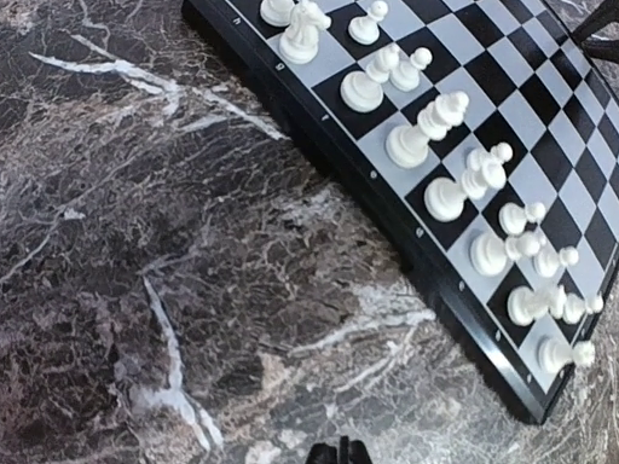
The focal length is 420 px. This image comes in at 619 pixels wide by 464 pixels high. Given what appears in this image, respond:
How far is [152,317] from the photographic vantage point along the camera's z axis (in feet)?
0.487

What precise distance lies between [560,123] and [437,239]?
0.146 meters

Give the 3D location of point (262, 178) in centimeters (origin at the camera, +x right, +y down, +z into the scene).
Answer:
(-2.0, -2.3, 17.6)

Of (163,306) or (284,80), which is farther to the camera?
(284,80)

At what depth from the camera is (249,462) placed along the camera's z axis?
0.145 meters

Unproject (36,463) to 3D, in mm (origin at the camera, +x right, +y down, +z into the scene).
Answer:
(-106, 87, 118)

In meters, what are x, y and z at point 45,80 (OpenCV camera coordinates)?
(-0.121, -0.069, 0.154)

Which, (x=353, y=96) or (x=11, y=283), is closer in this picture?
(x=11, y=283)

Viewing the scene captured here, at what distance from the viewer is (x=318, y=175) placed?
0.185 m

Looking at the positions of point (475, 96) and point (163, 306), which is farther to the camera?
point (475, 96)

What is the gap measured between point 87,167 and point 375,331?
141mm

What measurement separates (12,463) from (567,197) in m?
0.313

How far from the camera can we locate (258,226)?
17.1 cm

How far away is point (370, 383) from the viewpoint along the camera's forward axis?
16.9 cm

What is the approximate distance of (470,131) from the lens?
0.664ft

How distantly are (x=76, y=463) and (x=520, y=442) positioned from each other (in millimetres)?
215

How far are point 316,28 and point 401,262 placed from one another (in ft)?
0.378

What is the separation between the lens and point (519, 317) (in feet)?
0.599

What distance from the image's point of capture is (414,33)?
8.15 inches

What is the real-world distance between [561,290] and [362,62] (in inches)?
6.00

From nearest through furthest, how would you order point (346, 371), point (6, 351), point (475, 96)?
point (6, 351) → point (346, 371) → point (475, 96)

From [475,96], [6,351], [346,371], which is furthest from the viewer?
[475,96]

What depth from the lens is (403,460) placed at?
6.46 inches
